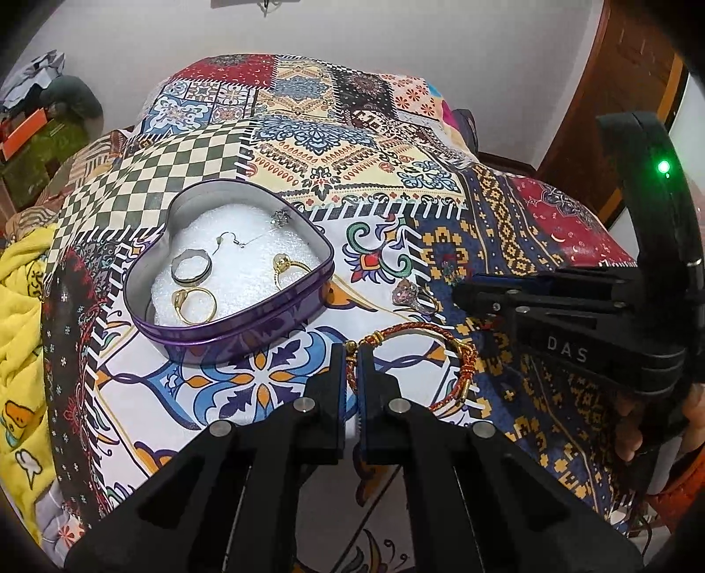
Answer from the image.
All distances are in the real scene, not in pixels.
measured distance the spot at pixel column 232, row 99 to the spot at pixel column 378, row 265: 506 mm
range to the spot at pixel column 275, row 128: 204 mm
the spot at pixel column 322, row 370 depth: 118 mm
